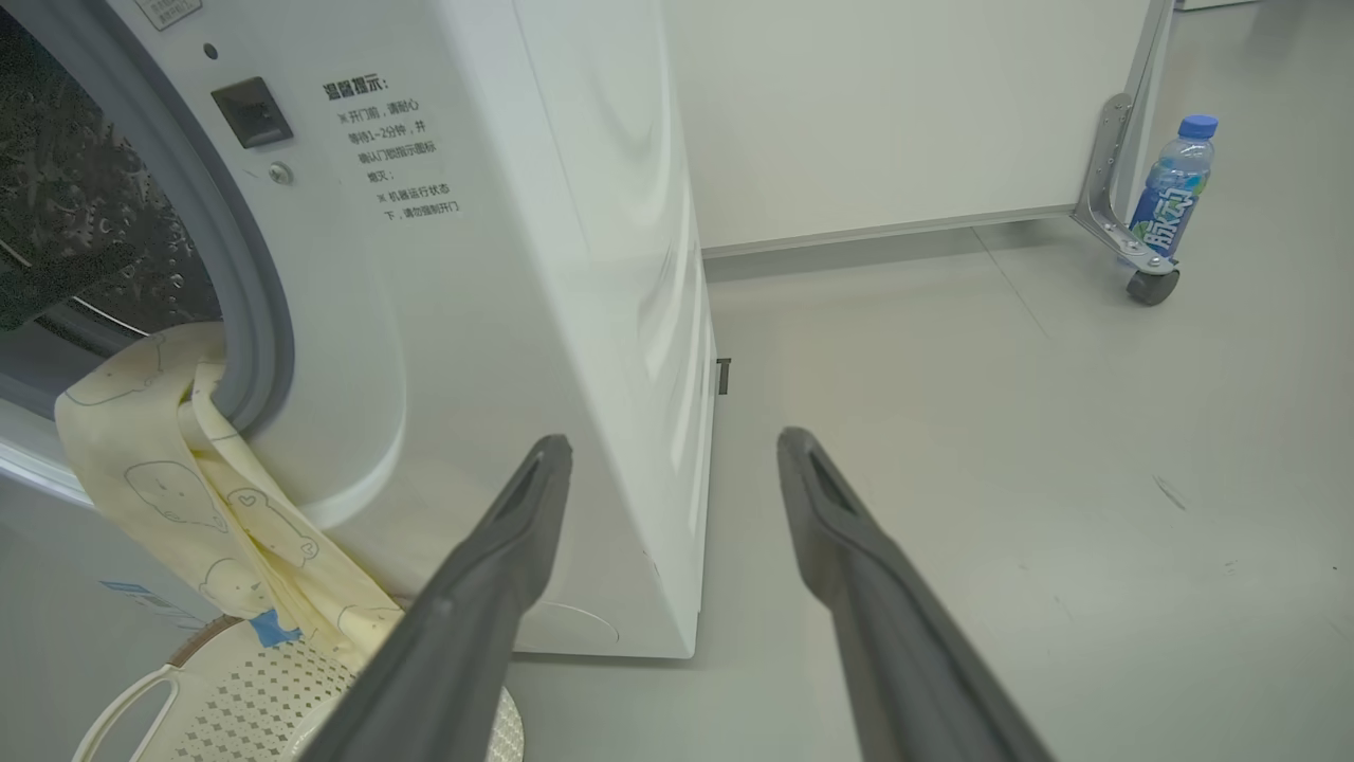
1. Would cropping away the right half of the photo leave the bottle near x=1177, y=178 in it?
no
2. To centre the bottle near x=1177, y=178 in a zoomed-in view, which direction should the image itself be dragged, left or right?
left
